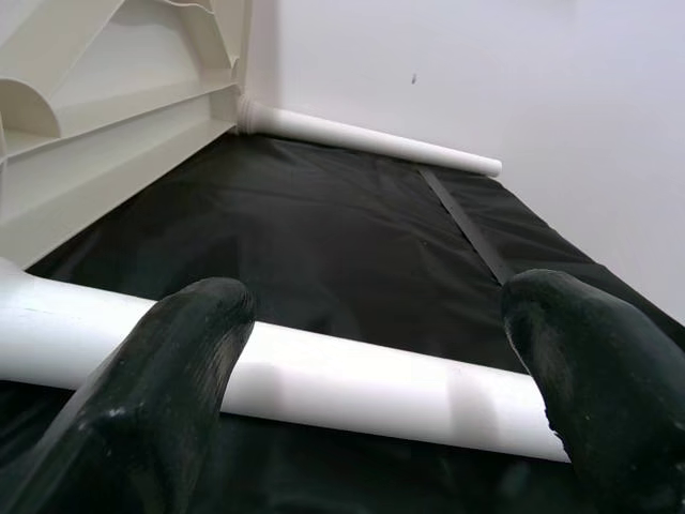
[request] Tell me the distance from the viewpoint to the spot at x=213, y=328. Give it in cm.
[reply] The spot at x=213, y=328 sits about 7.7 cm away.
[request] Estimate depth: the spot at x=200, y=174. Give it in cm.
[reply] Depth: 40.5 cm.
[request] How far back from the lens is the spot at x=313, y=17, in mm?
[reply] 547 mm or so.
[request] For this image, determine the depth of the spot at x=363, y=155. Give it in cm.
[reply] About 59.0 cm.
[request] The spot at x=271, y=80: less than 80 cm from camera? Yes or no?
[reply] yes
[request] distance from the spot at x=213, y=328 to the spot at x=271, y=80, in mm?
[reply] That's roughly 551 mm.
